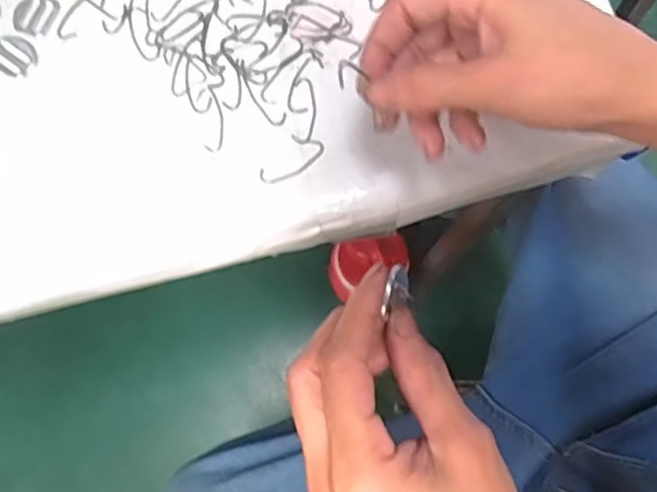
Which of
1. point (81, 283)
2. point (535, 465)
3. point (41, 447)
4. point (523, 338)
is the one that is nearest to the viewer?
point (81, 283)

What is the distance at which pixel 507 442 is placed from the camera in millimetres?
397

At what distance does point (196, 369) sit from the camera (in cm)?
109.6

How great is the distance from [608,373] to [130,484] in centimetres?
90.9

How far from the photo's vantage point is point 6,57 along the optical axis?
365mm

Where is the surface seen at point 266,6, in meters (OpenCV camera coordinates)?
(-0.038, -0.145, 0.369)

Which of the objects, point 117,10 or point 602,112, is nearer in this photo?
point 602,112

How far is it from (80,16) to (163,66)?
0.061 m

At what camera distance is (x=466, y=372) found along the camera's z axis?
110.2cm

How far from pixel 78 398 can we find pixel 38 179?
83.0 cm

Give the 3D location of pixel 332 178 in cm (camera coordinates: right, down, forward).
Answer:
(0.2, -3.8, 34.7)

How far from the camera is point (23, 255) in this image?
34.7 centimetres

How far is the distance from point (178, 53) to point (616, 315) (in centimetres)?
33.9

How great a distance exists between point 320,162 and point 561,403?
226 mm

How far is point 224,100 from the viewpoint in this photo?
0.357 meters

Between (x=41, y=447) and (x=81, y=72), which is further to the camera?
(x=41, y=447)

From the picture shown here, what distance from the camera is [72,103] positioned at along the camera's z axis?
14.30 inches

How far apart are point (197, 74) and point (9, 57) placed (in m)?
0.113

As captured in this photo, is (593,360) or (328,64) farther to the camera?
(593,360)

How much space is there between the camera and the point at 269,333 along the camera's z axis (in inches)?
43.79

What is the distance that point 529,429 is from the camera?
397 mm

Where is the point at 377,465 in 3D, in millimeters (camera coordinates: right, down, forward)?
(16, 73, 201)

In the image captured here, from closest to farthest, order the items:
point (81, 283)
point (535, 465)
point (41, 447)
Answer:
1. point (81, 283)
2. point (535, 465)
3. point (41, 447)
